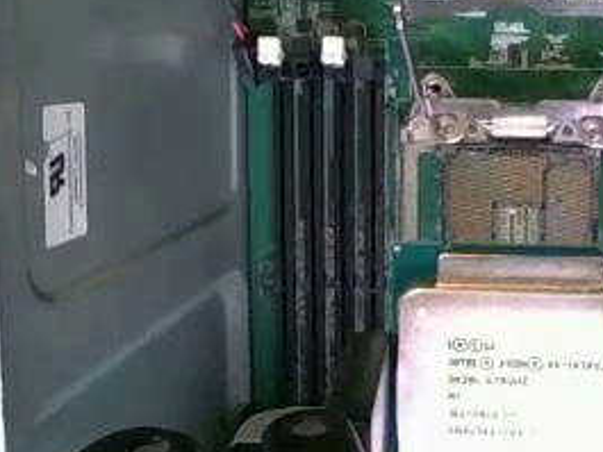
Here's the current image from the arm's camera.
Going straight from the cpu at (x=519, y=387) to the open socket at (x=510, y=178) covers 145 millimetres.
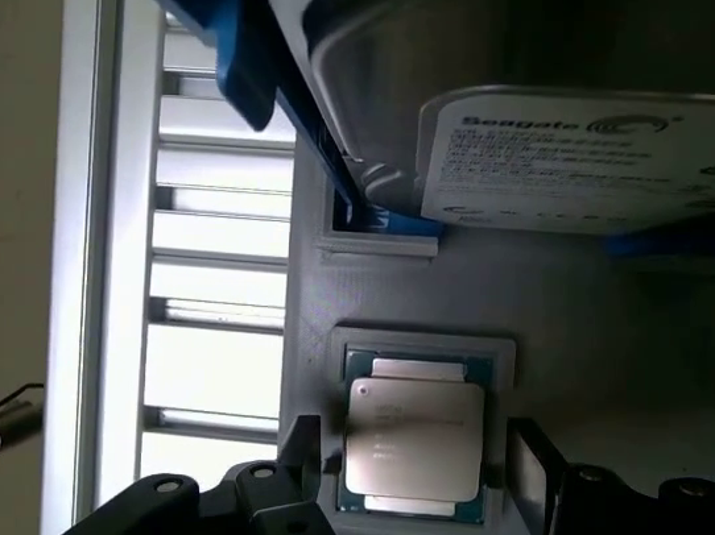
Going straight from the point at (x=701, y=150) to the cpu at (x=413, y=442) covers 117 millimetres.
